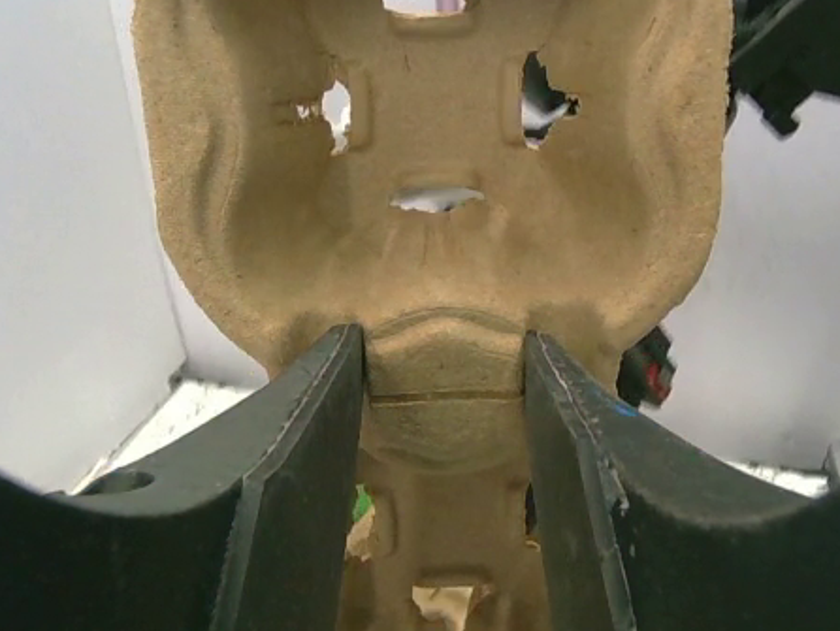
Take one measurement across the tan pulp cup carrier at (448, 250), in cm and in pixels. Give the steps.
Real span ≈ 10.2 cm
Endpoints: (168, 250), (709, 250)
Span in the image = 709 - 168 = 541 px
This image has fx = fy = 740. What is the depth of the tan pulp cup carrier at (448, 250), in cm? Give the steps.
Depth = focal length · real span / span in the image = 740 · 10.2 / 541 = 14.0 cm
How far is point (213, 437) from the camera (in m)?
0.09
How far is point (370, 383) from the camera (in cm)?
14.8
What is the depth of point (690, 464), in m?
0.08
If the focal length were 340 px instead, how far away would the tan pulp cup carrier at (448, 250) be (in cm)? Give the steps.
Depth = focal length · real span / span in the image = 340 · 10.2 / 541 = 6.4 cm
